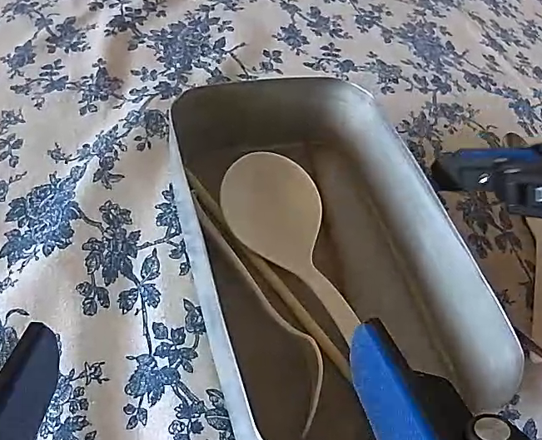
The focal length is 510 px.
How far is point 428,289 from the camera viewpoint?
0.888ft

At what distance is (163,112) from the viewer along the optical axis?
331mm

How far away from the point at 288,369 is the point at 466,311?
9.2 centimetres

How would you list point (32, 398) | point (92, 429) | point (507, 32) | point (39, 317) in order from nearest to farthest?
point (32, 398) < point (92, 429) < point (39, 317) < point (507, 32)

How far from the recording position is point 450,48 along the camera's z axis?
46.7cm

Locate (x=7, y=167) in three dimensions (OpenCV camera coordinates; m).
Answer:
(-0.166, -0.033, 0.292)

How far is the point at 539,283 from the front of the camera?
11.34 inches

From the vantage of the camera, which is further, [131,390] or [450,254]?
[450,254]

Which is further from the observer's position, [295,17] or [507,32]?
[507,32]

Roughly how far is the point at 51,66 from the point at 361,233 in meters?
0.268

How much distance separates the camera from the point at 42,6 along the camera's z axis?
1.387ft

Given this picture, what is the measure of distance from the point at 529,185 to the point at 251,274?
14.5 centimetres

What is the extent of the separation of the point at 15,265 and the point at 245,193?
0.130 meters

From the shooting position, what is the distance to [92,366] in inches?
8.76

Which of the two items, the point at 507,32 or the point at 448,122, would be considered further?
the point at 507,32

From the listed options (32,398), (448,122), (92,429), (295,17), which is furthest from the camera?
(295,17)

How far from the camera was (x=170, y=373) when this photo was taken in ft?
0.740

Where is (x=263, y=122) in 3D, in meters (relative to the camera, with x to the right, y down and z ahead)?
(-0.004, -0.060, 0.311)

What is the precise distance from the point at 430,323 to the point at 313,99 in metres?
0.149

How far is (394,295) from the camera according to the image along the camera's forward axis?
276 millimetres

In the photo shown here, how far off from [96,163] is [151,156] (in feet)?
0.111

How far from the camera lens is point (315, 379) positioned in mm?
238

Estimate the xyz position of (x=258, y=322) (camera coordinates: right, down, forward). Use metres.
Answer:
(-0.006, 0.051, 0.253)
